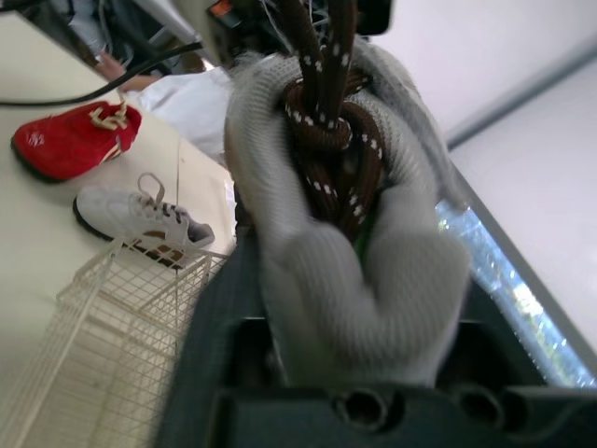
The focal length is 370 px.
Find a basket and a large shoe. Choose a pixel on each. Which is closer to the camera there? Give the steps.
Basket: pixel (91, 389), depth ≈ 29.6 cm
Large shoe: pixel (59, 148), depth ≈ 39.3 cm
Compare the depths: 29.6 < 39.3
Closer to the camera: basket
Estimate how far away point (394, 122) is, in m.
0.074
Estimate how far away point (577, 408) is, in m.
0.053
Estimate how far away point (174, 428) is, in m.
0.063
